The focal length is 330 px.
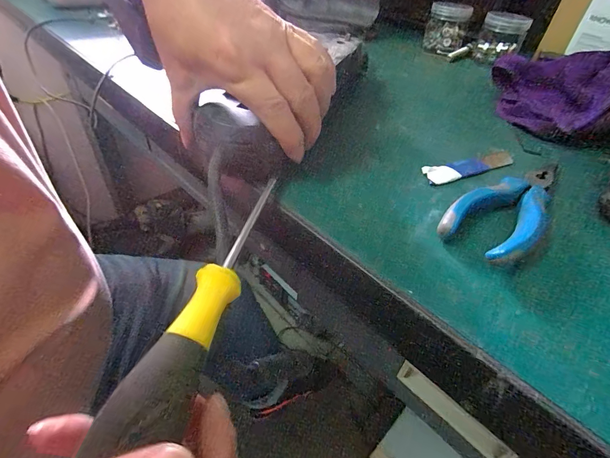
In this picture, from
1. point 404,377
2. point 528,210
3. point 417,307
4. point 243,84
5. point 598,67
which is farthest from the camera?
point 598,67

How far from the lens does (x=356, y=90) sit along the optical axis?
363 mm

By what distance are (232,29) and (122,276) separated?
377 millimetres

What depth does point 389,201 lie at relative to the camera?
0.243 m

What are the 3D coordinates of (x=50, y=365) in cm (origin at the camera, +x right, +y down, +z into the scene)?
(-17.4, 9.3, 22.8)

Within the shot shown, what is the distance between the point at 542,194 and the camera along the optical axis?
23.1 centimetres

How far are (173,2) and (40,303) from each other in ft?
0.720

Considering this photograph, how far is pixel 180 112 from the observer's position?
240mm

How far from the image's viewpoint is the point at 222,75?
0.204 metres

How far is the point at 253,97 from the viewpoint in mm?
205

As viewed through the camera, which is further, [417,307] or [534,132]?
[534,132]

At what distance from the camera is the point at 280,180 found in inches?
9.34

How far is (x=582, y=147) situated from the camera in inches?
12.44

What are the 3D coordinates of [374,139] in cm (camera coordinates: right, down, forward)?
(6.5, -8.3, 31.1)

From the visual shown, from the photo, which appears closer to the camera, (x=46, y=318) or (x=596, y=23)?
(x=46, y=318)

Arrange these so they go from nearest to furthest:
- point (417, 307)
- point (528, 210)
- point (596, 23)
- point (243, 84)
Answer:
point (417, 307) < point (243, 84) < point (528, 210) < point (596, 23)

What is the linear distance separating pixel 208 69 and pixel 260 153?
58mm

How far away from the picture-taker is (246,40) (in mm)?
201

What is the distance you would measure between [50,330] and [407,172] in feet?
0.954

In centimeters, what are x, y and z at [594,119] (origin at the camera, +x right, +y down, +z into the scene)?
(26.7, -10.1, 30.9)

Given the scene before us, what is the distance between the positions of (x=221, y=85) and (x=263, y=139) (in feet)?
0.136

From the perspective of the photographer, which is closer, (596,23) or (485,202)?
(485,202)

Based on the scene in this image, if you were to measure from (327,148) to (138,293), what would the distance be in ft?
1.061
